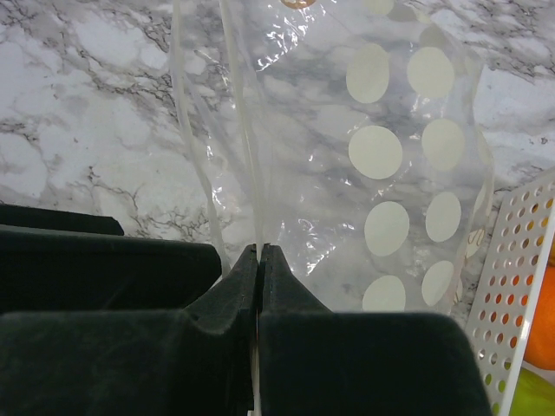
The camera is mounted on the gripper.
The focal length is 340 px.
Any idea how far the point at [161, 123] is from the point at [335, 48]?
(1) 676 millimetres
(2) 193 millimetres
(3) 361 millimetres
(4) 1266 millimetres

(2)

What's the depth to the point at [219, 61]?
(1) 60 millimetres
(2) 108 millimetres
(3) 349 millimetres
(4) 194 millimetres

(3)

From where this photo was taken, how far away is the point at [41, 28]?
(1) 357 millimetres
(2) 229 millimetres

(1)

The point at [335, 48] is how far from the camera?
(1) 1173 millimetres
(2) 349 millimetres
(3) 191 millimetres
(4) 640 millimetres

(2)

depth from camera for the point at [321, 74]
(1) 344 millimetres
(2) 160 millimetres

(1)

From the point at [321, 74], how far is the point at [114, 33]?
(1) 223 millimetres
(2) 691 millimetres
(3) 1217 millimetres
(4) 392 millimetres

(1)

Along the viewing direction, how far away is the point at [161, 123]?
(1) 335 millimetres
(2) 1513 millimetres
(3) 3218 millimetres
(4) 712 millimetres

(1)

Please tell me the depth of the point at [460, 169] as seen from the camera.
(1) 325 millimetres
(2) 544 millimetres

(1)

